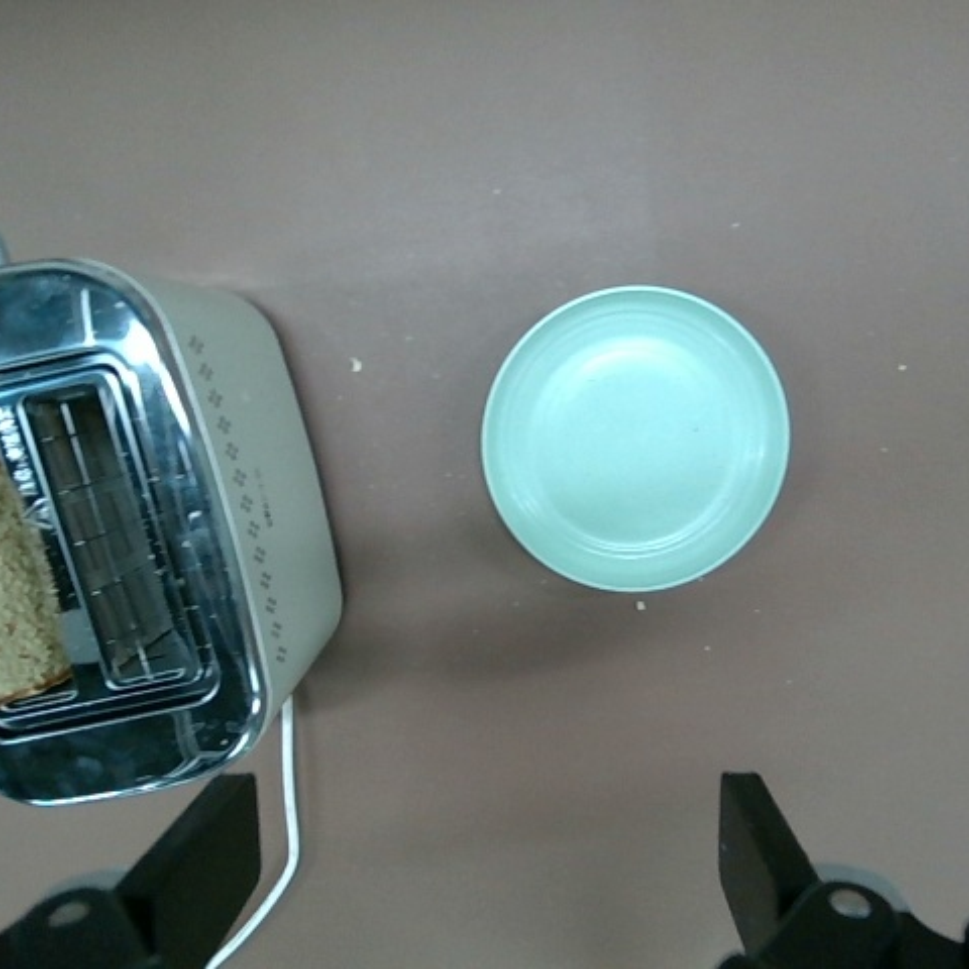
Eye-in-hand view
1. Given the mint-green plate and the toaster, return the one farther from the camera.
The mint-green plate is deeper.
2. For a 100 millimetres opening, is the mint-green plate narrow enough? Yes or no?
no
